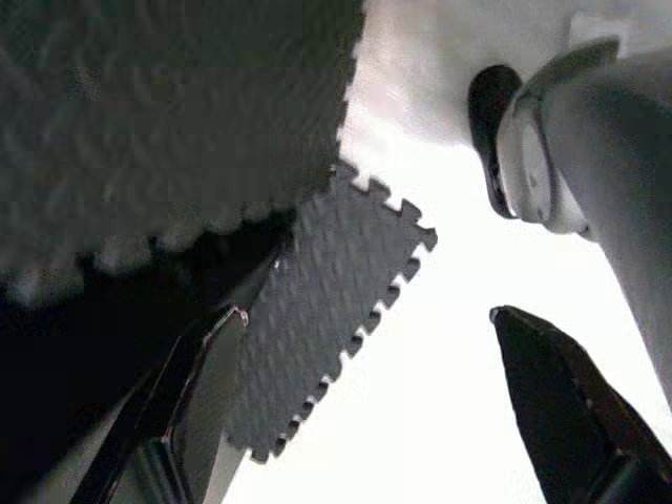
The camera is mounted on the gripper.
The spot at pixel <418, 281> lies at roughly 60 centimetres from the camera.
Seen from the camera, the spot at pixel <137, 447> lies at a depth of 6 centimetres.
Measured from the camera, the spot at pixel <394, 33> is 51 centimetres away.
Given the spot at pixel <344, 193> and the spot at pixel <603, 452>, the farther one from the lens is the spot at pixel <344, 193>.
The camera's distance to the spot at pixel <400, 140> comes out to 54 centimetres.
